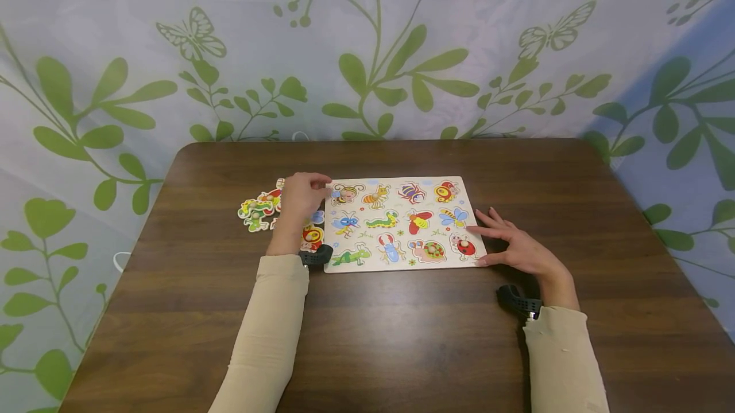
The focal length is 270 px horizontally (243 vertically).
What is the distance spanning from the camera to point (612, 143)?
0.64 metres

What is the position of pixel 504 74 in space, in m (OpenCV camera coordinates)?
(0.275, -0.288, 0.523)

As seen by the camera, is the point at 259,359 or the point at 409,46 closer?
the point at 259,359

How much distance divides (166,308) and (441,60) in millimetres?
659

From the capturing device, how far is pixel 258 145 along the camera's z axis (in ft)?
2.18

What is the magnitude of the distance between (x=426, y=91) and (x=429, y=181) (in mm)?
203

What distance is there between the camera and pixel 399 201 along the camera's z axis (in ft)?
1.83

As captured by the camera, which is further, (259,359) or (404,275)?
(404,275)

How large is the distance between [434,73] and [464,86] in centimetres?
7.0

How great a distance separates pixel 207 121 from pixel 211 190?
20.7 centimetres

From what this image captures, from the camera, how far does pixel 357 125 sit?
0.63 m

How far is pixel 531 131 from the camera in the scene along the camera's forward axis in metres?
0.67

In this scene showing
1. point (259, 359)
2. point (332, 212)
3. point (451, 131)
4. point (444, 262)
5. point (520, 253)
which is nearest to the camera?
point (259, 359)

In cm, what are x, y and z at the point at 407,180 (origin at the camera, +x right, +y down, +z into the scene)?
(9.7, -6.5, 58.9)

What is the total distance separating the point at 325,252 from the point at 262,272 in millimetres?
102

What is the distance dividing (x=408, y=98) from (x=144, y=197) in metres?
0.60

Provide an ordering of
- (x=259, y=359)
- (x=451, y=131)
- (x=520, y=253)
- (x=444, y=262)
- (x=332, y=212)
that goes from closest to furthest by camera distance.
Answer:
1. (x=259, y=359)
2. (x=520, y=253)
3. (x=444, y=262)
4. (x=332, y=212)
5. (x=451, y=131)

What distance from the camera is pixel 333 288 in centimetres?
45.7

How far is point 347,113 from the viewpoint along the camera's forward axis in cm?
59.0

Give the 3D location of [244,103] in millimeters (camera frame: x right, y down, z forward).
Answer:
(-249, -245, 568)

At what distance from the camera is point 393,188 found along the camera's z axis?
574mm

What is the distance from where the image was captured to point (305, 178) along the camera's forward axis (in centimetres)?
47.9

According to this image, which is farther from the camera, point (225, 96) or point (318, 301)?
point (225, 96)
